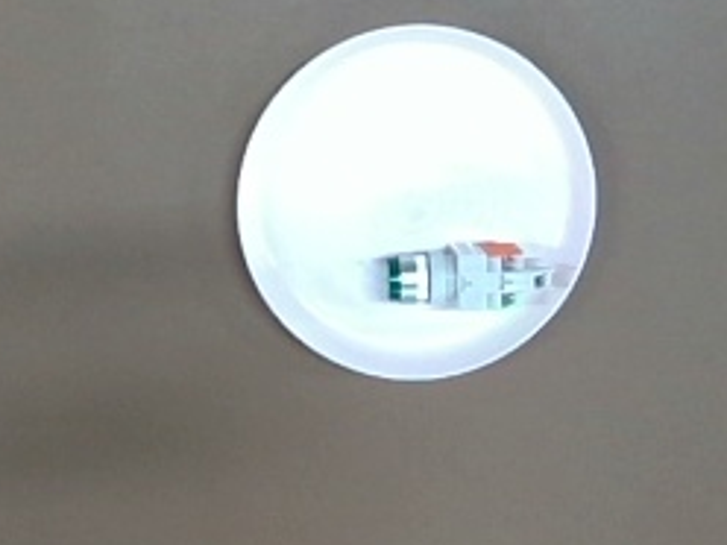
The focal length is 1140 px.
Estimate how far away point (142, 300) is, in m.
0.617
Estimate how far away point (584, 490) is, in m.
0.627
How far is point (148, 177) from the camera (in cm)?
60.6
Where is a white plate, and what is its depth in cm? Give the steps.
Location: (420, 139)
Edges: (238, 202), (593, 202)
Size in pixels = 593 − 238 = 355 px
True size ≈ 18.4 cm
Depth = focal length × true size / size in pixels = 1140 × 18.4 / 355 = 59.1 cm
